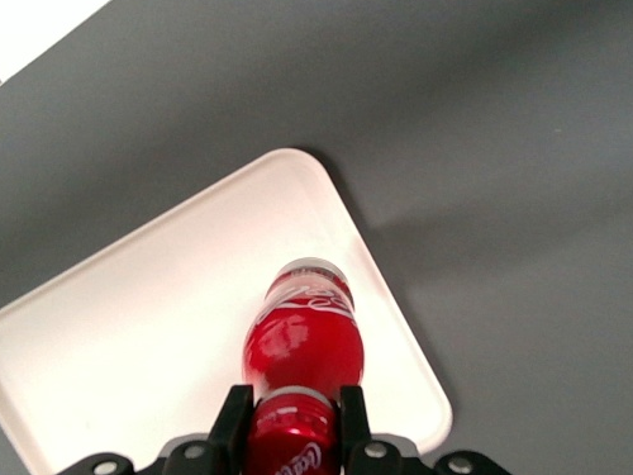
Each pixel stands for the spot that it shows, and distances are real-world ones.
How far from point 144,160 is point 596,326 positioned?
367mm

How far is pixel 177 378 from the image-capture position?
407 millimetres

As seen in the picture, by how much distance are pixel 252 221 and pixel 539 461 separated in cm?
29.6

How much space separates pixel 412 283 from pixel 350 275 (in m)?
0.05

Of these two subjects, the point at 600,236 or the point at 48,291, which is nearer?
the point at 600,236

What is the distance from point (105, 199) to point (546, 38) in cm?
35.0

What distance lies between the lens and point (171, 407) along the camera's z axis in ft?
1.35

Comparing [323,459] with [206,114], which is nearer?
[323,459]

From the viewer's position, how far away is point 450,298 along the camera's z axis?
36.9 cm

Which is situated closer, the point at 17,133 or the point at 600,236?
the point at 600,236

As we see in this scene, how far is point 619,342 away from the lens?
357 millimetres

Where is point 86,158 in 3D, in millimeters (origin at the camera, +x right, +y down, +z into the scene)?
(-184, -63, 391)

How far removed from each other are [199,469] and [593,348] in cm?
34.9

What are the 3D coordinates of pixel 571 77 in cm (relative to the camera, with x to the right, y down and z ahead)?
(17.6, -11.0, 33.5)

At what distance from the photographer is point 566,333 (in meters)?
0.36

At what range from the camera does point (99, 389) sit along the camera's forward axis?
16.51 inches

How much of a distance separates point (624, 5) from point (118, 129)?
14.69 inches

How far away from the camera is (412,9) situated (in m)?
0.34

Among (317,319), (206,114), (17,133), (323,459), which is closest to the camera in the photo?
(323,459)

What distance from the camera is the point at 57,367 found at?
0.42 metres

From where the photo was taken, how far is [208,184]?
380 mm

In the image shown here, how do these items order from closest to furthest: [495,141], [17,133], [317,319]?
1. [317,319]
2. [495,141]
3. [17,133]

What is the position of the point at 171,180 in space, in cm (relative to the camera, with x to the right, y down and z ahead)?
(-11.3, -4.5, 38.4)
